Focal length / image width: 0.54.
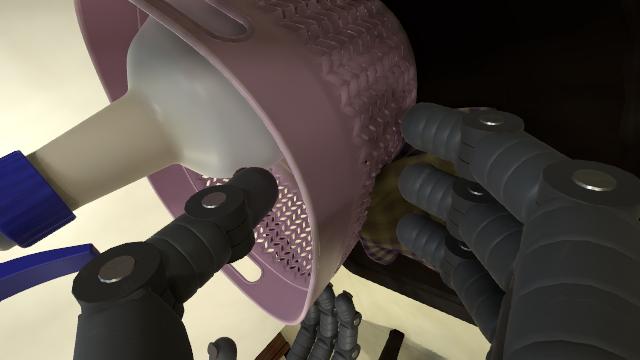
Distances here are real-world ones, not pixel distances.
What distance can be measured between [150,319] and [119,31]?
0.592 ft

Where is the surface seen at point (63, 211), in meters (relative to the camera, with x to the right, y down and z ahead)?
(-0.097, 0.012, 0.133)

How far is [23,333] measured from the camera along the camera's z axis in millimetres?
1099

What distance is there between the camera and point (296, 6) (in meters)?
0.145

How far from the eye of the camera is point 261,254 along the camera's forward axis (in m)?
0.307

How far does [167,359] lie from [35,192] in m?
0.096

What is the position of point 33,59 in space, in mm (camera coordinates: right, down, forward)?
(-840, -353, 1035)

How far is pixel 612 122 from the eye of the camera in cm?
14.7

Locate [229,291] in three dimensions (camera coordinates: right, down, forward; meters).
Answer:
(-0.407, 0.501, 1.586)

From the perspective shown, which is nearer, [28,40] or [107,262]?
[107,262]

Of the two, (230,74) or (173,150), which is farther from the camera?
(173,150)

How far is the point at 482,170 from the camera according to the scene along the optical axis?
0.091 m

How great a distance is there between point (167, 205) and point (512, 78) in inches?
10.59

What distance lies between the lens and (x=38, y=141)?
106.6 cm

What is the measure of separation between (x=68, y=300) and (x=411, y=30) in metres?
1.406

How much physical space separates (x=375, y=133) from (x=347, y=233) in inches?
2.04

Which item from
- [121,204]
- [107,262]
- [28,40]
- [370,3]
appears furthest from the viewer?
[121,204]

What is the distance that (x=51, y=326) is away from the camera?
3.763 ft

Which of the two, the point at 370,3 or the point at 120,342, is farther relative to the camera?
the point at 370,3

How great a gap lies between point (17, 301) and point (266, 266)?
1.212 metres

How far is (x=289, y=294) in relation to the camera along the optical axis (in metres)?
0.277

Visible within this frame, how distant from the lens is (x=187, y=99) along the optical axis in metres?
0.143

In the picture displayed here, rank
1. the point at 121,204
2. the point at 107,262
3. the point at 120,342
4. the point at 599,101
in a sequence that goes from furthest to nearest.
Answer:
the point at 121,204
the point at 599,101
the point at 107,262
the point at 120,342
